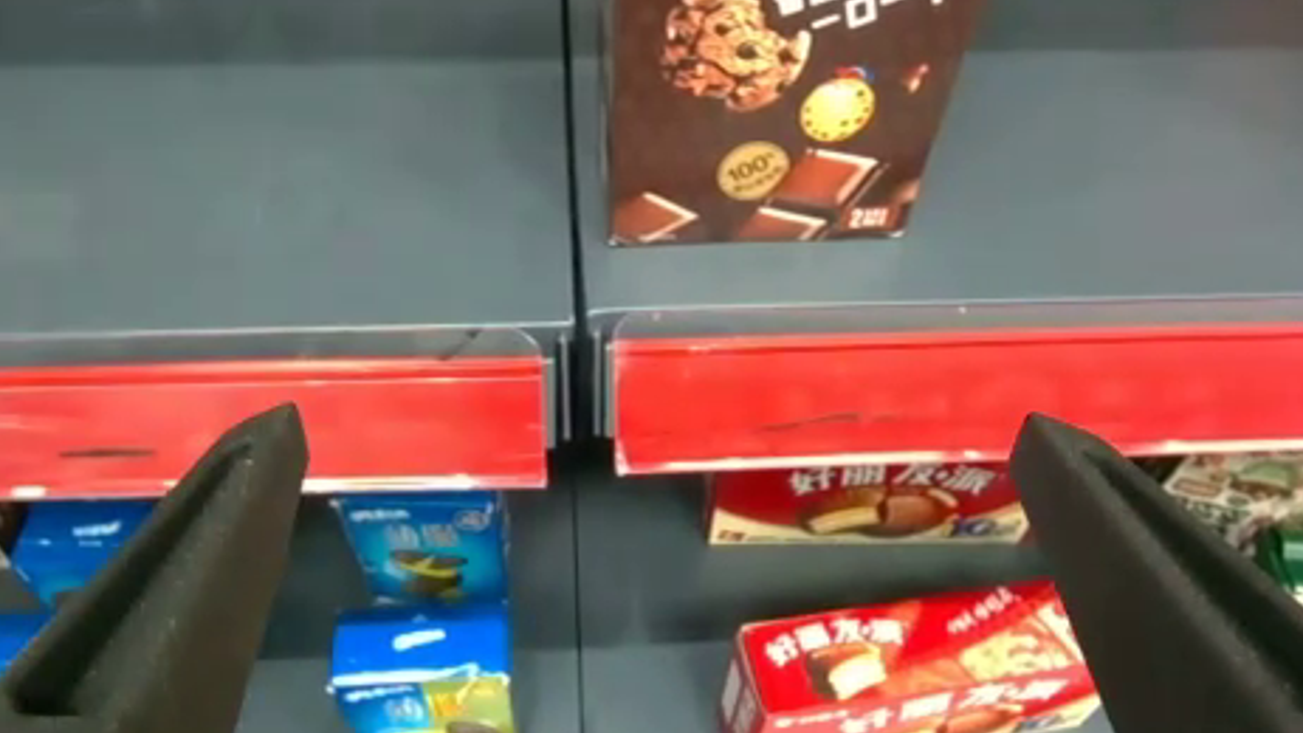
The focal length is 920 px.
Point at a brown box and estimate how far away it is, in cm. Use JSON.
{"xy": [782, 57], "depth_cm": 22.9}
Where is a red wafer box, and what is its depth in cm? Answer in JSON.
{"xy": [875, 683], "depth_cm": 51.7}
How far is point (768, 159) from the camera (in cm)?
25.3
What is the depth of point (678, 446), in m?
0.272
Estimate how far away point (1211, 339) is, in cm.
26.1
